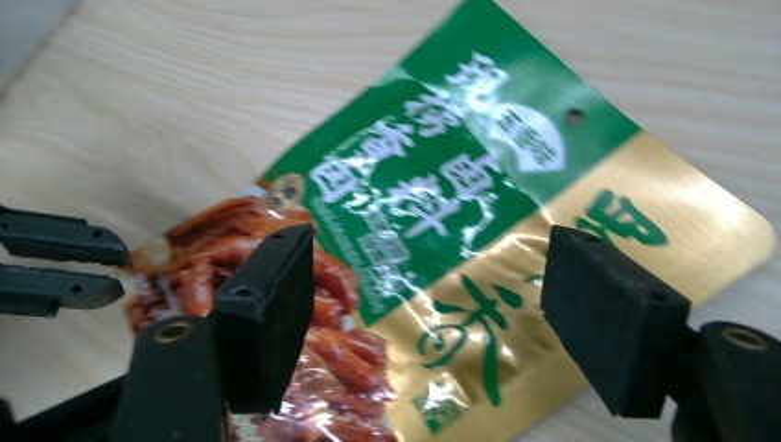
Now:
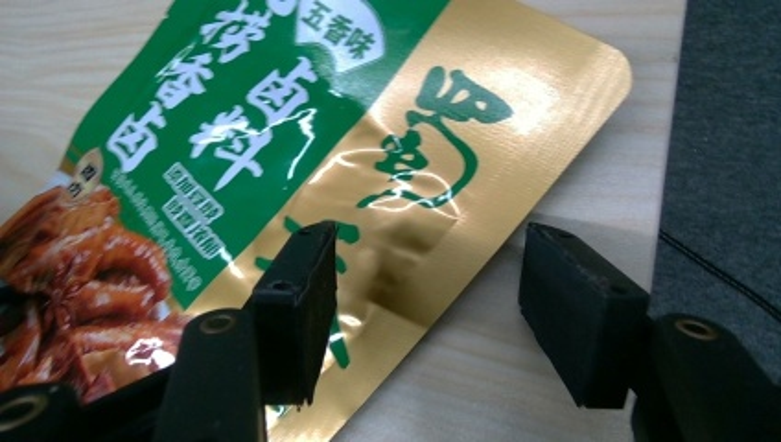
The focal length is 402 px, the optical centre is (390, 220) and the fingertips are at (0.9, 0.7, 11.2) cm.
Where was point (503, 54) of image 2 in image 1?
[667, 196]
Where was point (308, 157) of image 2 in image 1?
[487, 231]
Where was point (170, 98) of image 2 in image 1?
[372, 152]
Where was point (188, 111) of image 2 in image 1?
[388, 167]
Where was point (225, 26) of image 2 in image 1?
[426, 107]
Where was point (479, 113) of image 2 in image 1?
[640, 235]
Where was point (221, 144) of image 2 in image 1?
[415, 202]
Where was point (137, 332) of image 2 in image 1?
[322, 335]
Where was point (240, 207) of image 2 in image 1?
[424, 256]
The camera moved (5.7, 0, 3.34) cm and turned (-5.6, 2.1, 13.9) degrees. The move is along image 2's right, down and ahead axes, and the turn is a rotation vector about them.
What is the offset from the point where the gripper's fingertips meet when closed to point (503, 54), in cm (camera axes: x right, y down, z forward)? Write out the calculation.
Same point in image 1: (667, 196)
Lens distortion: small
Corrected for the turn = (667, 196) rotated by (5.6, -2.1, -13.9) degrees = (632, 94)
Disparity in x = 632 - 503 = 129 px
Pixels from centre = 632 - 390 = 242 px
Depth = (focal length * move right - pixels from centre * move ahead) / disparity = (402 * 5.7 - 242 * 3.34) / 129 = (2291.4 - 808.28) / 129 = 1483.12 / 129 = 11.5 cm
Right of the camera = (x - centre x) * depth / focal length = (503 - 390) * 11.5 / 402 = 3.2 cm
Down from the camera = (y - centre y) * depth / focal length = (54 - 220) * 11.5 / 402 = -4.7 cm
Offset = (right, down, depth) - fingertips = (3.2, -4.7, 11.5) - (0.9, 0.7, 11.2) = (2.3, -5.4, 0.3) cm
If I closed now, would that point be between the fingertips? no
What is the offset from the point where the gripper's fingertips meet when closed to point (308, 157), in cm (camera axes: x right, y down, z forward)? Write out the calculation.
Same point in image 1: (487, 231)
Lens distortion: small
Corrected for the turn = (487, 231) rotated by (5.6, -2.1, -13.9) degrees = (467, 170)
Disparity in x = 467 - 308 = 159 px
Pixels from centre = 467 - 390 = 77 px
Depth = (focal length * move right - pixels from centre * move ahead) / disparity = (402 * 5.7 - 77 * 3.34) / 159 = (2291.4 - 257.18) / 159 = 2034.22 / 159 = 12.8 cm
Right of the camera = (x - centre x) * depth / focal length = (308 - 390) * 12.8 / 402 = -2.6 cm
Down from the camera = (y - centre y) * depth / focal length = (157 - 220) * 12.8 / 402 = -2.0 cm
Offset = (right, down, depth) - fingertips = (-2.6, -2.0, 12.8) - (0.9, 0.7, 11.2) = (-3.5, -2.7, 1.6) cm
If I closed now, would that point be between the fingertips? no
